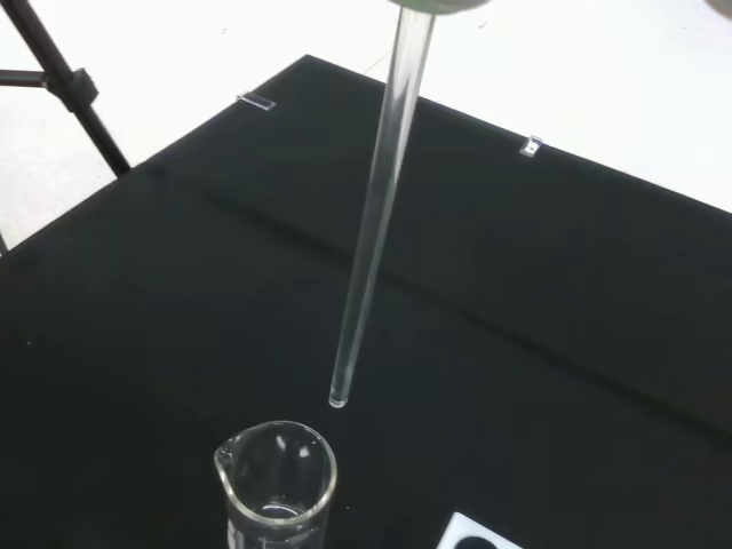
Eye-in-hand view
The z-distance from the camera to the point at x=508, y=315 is 26.7 inches.
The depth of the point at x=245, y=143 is 32.8 inches.
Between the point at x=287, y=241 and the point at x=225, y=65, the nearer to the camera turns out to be the point at x=287, y=241.
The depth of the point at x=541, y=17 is 70.9 inches.
